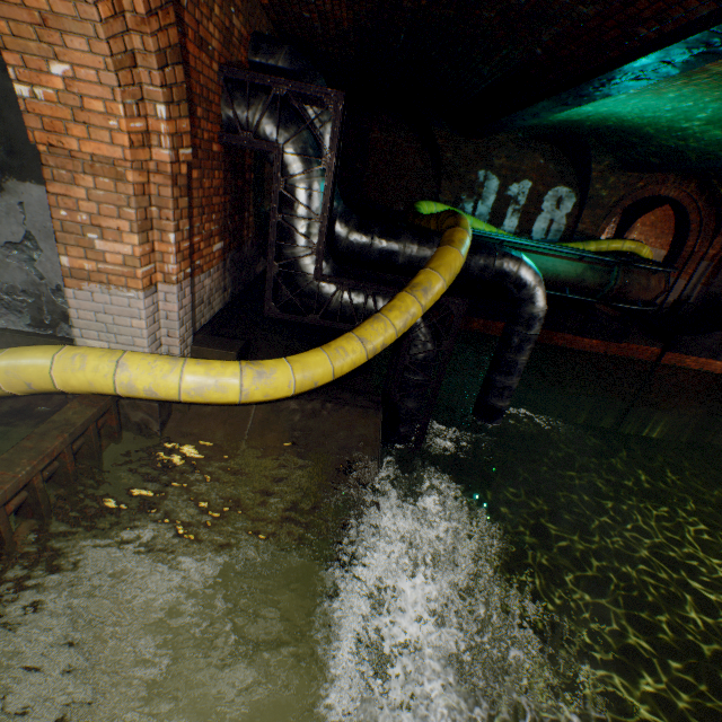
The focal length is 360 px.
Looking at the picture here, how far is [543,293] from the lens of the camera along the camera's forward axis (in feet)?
19.9

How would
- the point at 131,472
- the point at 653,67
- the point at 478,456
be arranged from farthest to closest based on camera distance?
the point at 478,456 > the point at 653,67 > the point at 131,472

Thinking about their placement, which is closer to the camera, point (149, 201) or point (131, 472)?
point (149, 201)

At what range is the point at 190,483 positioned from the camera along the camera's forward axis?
10.9ft

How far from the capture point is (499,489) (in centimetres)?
1149

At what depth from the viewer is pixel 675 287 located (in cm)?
1373

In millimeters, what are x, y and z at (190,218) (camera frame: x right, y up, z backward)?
(-1747, 1458, -3689)

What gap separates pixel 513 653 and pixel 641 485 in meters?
8.90

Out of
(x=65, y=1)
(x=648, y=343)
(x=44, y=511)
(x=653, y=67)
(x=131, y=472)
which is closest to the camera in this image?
(x=65, y=1)

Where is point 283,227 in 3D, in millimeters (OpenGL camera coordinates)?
(-998, 1726, -4660)

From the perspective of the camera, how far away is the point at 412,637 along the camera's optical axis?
23.1 feet

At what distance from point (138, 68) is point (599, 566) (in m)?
12.9

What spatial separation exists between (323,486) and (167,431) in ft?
5.66

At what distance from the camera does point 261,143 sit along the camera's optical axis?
411 cm

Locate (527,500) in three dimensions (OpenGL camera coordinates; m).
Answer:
(5.24, -4.39, -11.37)

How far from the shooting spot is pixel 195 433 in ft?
12.4

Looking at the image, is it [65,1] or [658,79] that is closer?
[65,1]

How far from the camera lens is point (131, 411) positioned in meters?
3.55

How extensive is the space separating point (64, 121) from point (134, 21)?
82 cm

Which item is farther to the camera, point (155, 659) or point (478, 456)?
point (478, 456)

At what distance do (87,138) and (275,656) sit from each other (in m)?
3.90

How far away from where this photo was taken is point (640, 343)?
12.6 m

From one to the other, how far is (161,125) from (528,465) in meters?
13.4
